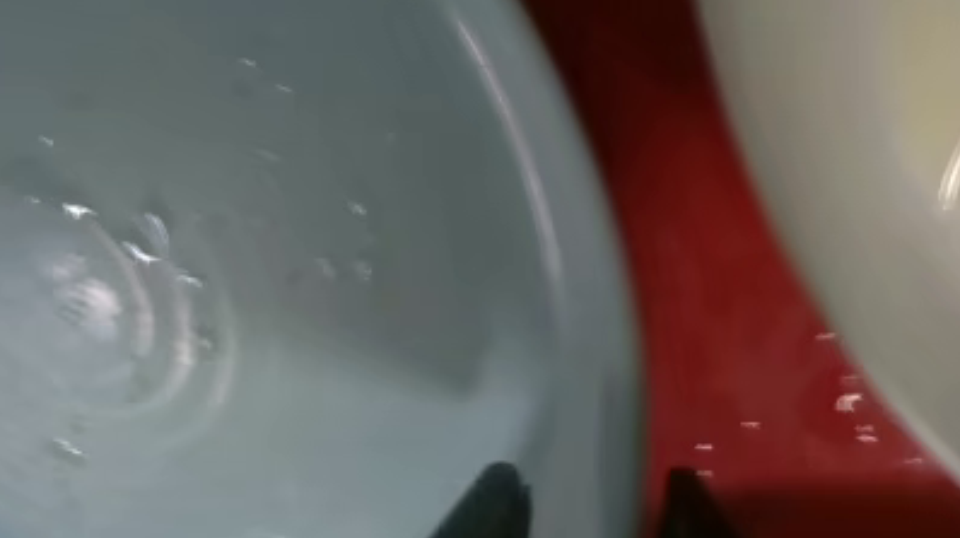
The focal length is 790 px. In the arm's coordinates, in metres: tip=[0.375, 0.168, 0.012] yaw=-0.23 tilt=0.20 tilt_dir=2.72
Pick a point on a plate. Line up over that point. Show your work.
Plate: at (138, 220)
Where the gripper would land: (608, 424)
Offset right in the picture ≈ -0.070 m
Offset up in the picture ≈ 0.025 m
Picture right, in the arm's axes = (cos(yaw), sin(yaw)) = (cos(-0.23), sin(-0.23)) = (0.974, -0.228)
Picture up, in the arm's axes = (-sin(yaw), cos(yaw)) = (0.228, 0.974)
Move = offset right * picture right + offset up * picture up = -0.070 * (0.974, -0.228) + 0.025 * (0.228, 0.974) = (-0.062, 0.040) m
Goal = tip + move = (0.375, 0.168) + (-0.062, 0.040) = (0.313, 0.208) m
Distance to move = sqrt((-0.062)^2 + 0.040^2) = 0.074 m
Lined up to begin with (within 0.02 m)? 0.074 >= 0.02, so no
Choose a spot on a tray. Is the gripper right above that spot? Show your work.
Tray: at (715, 269)
Where the gripper would land: (608, 424)
Offset right in the picture ≈ 0.014 m
Offset up in the picture ≈ 0.025 m
Picture right, in the arm's axes = (cos(yaw), sin(yaw)) = (cos(-0.23), sin(-0.23)) = (0.974, -0.228)
Picture up, in the arm's axes = (-sin(yaw), cos(yaw)) = (0.228, 0.974)
Move = offset right * picture right + offset up * picture up = 0.014 * (0.974, -0.228) + 0.025 * (0.228, 0.974) = (0.019, 0.021) m
Goal = tip + move = (0.375, 0.168) + (0.019, 0.021) = (0.394, 0.189) m
Distance to move = sqrt(0.019^2 + 0.021^2) = 0.028 m
Lined up (within 0.02 m)? 0.028 >= 0.02, so no
